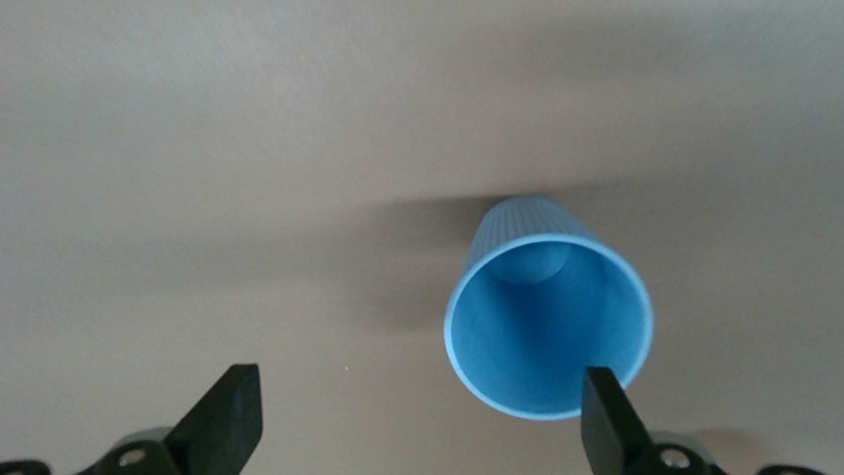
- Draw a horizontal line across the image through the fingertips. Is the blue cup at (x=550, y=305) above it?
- yes
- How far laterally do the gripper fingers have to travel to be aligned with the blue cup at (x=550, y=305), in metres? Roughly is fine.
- right 0.06 meters
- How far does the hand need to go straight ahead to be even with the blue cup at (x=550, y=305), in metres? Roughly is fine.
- 0.13 meters
